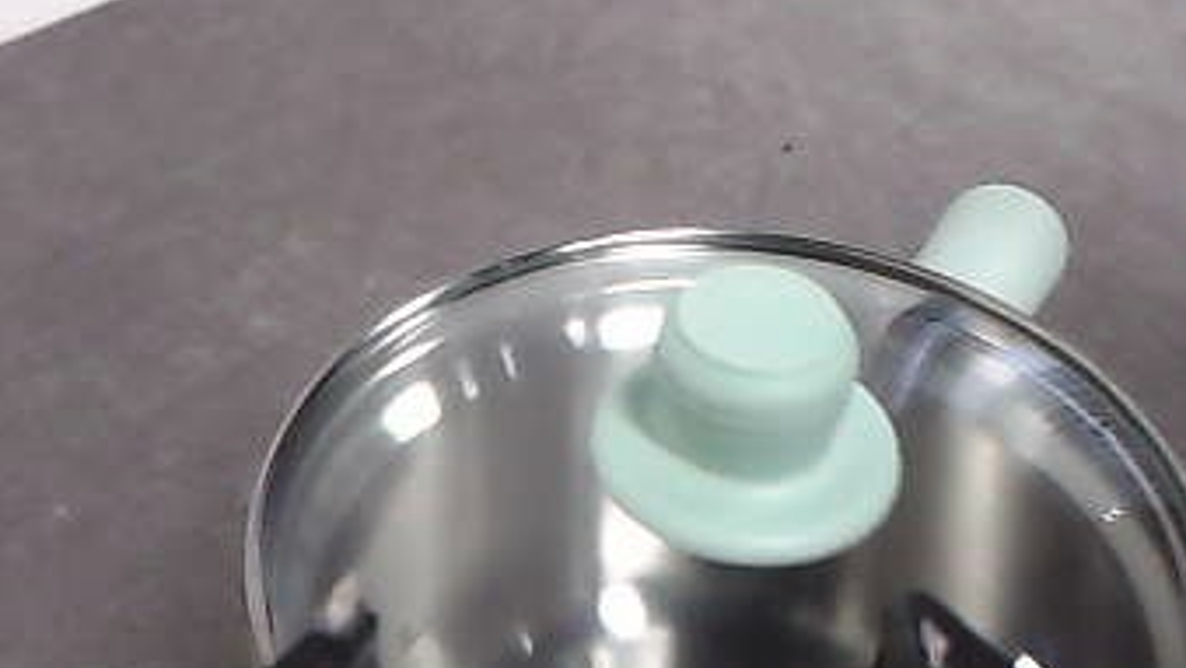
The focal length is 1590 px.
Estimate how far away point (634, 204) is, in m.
0.585
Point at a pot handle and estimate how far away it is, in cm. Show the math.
Location: (998, 243)
Edge pixels: (944, 213), (1062, 268)
Size in the image = sqrt((1062 - 944)^2 + (268 - 213)^2) = 130 px
Actual size: about 3.0 cm
Depth = focal length * actual size / size in the image = 1590 * 3.0 / 130 = 36.7 cm
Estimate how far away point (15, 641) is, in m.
0.417
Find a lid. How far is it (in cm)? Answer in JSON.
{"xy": [624, 480], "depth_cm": 24.9}
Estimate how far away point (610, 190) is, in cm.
59.0
